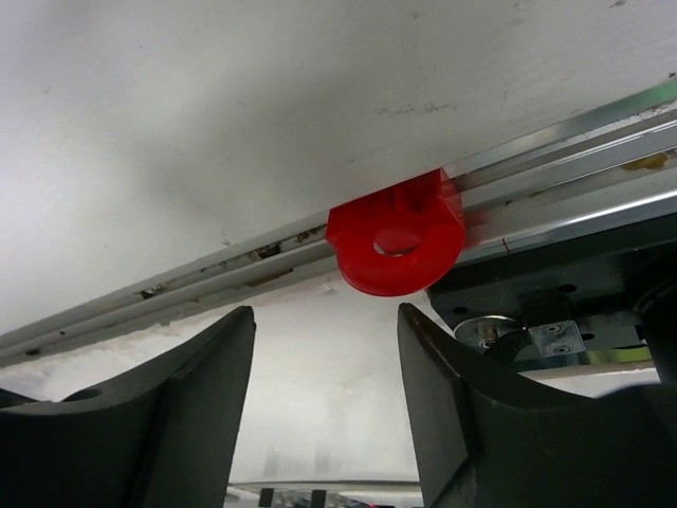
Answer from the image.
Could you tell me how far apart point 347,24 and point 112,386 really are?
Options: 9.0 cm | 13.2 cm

9.0 cm

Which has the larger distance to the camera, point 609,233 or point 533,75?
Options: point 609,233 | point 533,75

point 609,233

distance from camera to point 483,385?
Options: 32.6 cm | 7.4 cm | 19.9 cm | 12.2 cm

7.4 cm

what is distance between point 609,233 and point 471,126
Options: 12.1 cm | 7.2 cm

7.2 cm

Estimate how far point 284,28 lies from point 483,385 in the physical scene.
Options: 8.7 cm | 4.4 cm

8.7 cm

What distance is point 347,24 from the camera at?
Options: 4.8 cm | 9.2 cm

9.2 cm

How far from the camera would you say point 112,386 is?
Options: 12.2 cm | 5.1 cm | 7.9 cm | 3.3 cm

7.9 cm

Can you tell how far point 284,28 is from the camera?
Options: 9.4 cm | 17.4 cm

9.4 cm

